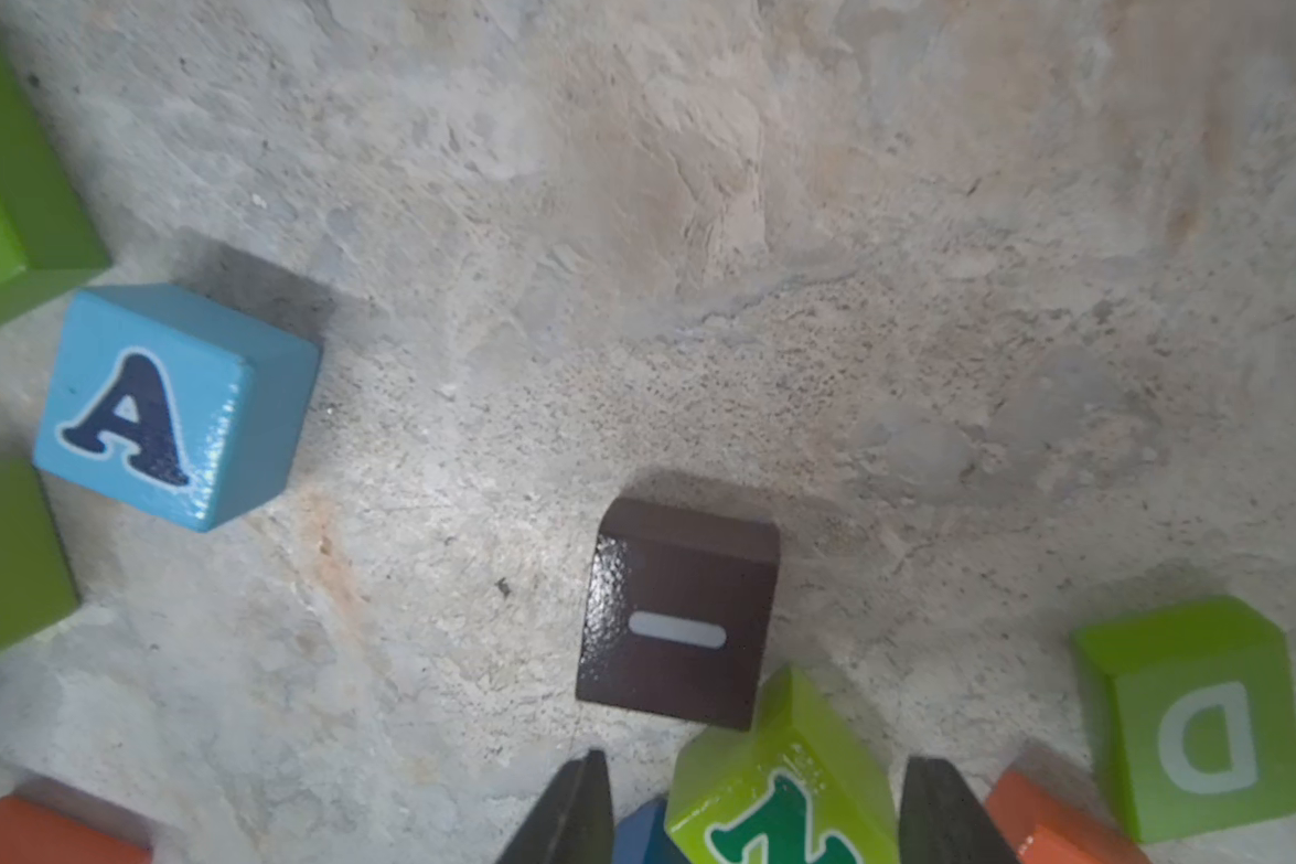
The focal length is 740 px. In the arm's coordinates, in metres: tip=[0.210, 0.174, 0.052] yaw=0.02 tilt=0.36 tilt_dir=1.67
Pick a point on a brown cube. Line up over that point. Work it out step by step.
Brown cube: pixel (687, 571)
Spot straight below the gripper: (766, 681)
Error right in the picture ~ -0.013 m
Error up in the picture ~ 0.017 m
Picture right, in the arm's axes = (cos(yaw), sin(yaw)) = (cos(0.02), sin(0.02)) = (1.000, 0.020)
Picture up, in the arm's axes = (-sin(yaw), cos(yaw)) = (-0.020, 1.000)
Move = error right * picture right + error up * picture up = -0.013 * (1.000, 0.020) + 0.017 * (-0.020, 1.000) = (-0.013, 0.017) m
Goal = tip + move = (0.210, 0.174) + (-0.013, 0.017) = (0.197, 0.191) m
Length of the move = sqrt((-0.013)**2 + 0.017**2) = 0.021 m
Already lined up (within 0.02 m)? 0.021 >= 0.02, so no
